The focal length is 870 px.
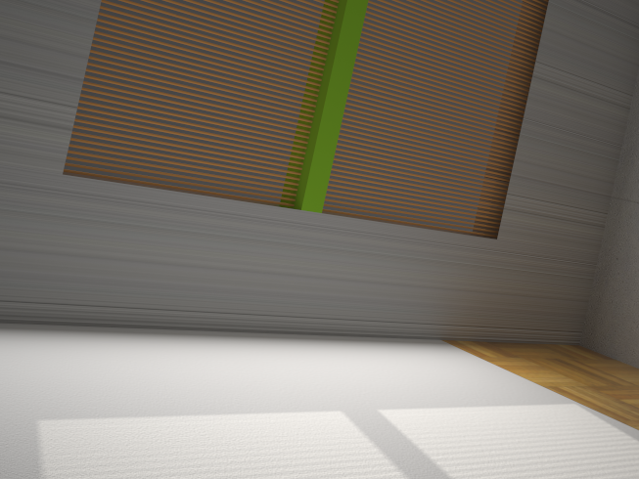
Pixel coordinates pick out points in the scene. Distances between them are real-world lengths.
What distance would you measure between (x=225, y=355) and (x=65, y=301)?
0.75 meters

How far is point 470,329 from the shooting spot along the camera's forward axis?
18.1ft

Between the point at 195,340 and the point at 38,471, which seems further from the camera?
the point at 195,340

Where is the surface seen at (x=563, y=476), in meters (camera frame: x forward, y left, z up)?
(3.35, -0.93, -0.90)

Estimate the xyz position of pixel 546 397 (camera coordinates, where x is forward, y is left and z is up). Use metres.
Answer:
(4.51, -1.17, -0.81)

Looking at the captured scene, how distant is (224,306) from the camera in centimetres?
446

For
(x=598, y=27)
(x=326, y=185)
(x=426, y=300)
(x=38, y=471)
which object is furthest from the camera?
(x=598, y=27)

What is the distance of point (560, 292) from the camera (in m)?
5.96

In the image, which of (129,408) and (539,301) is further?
(539,301)

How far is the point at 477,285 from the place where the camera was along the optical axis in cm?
547

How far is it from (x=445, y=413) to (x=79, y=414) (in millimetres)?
1605

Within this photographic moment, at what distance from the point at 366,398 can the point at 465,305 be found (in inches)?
70.0

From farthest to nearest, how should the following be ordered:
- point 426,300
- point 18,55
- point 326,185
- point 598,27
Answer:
1. point 598,27
2. point 426,300
3. point 326,185
4. point 18,55

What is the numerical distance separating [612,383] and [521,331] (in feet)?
2.61

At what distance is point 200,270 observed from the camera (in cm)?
434

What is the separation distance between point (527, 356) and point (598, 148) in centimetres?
157

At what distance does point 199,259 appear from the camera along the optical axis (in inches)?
170

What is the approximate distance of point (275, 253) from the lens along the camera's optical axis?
15.0 ft

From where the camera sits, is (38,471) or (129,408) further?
(129,408)

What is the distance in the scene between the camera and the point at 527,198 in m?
5.58

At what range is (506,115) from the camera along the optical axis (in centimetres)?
541

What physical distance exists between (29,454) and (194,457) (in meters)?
0.49

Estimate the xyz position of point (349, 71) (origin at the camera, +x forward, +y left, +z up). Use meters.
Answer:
(4.57, -0.16, 0.90)
